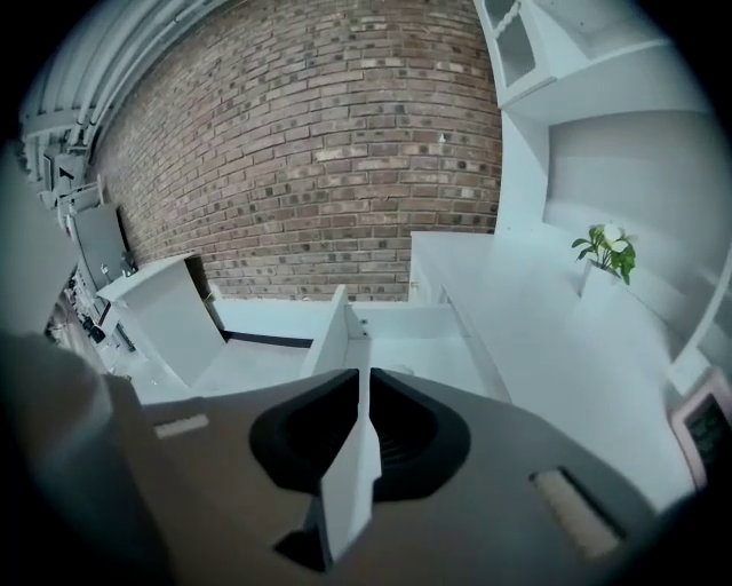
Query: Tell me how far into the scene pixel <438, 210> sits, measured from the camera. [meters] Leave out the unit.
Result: 0.708
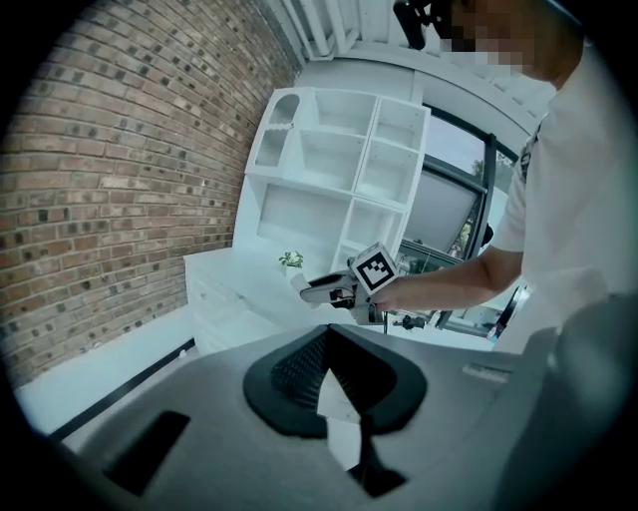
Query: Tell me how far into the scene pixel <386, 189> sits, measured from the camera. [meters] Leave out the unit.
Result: 0.891
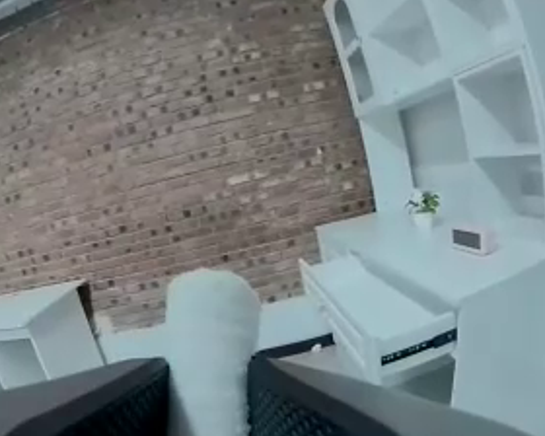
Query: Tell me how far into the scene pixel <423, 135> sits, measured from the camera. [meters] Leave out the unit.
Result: 1.459
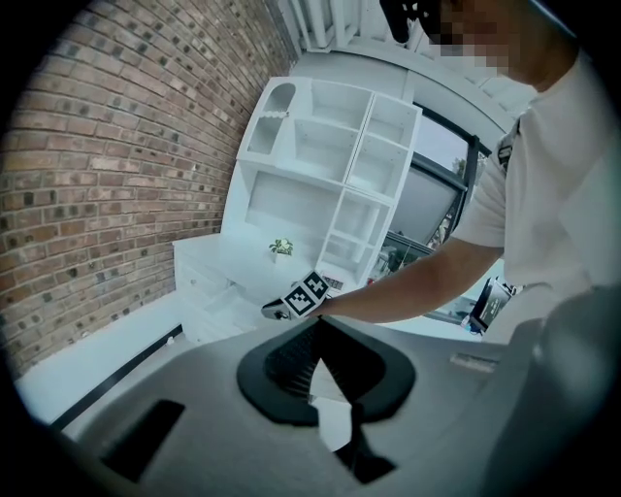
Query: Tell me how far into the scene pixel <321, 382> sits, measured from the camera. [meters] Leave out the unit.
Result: 0.322
